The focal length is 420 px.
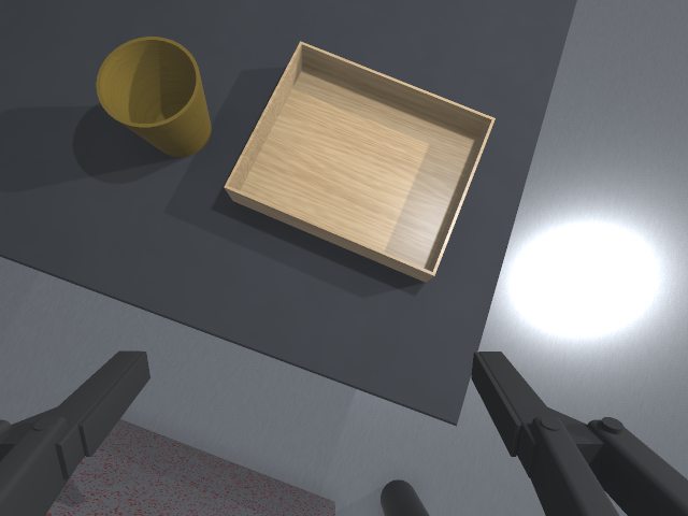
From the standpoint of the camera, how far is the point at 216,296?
1.253 ft

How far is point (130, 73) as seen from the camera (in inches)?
14.32

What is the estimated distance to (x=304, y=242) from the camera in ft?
1.29

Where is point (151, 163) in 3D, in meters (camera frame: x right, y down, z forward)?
(-0.185, -0.090, 0.407)

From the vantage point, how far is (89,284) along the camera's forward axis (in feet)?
1.25

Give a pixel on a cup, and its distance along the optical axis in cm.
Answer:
[156,95], 39.6 cm

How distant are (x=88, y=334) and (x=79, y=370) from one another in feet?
0.30

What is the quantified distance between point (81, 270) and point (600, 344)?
121.4 centimetres

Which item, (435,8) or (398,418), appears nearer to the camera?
(435,8)

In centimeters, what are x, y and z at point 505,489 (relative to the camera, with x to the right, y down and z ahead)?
(40.2, 57.6, 105.6)

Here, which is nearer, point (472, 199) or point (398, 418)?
point (472, 199)

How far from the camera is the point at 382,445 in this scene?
3.507ft

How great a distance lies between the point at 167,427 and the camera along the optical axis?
3.489ft

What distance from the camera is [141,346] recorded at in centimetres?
110.2

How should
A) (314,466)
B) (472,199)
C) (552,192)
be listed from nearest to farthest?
1. (472,199)
2. (314,466)
3. (552,192)

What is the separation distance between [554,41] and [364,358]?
15.13 inches

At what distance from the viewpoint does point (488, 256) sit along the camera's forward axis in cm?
39.7

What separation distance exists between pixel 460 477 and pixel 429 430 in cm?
13.3

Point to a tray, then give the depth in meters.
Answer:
(361, 160), 0.410 meters
